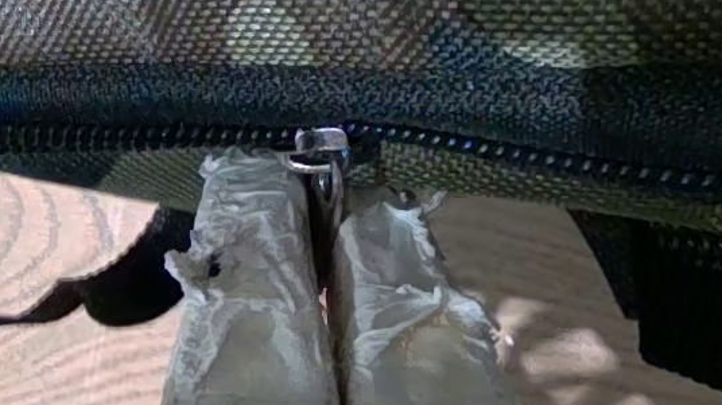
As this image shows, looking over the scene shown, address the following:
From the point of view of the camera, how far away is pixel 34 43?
102 millimetres

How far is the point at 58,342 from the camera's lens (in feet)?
1.049

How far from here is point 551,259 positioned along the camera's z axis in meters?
0.265

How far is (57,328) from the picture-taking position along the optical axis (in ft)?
1.043

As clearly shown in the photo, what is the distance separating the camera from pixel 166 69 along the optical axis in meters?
0.104

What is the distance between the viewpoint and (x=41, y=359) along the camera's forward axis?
324 mm

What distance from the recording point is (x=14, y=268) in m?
0.316
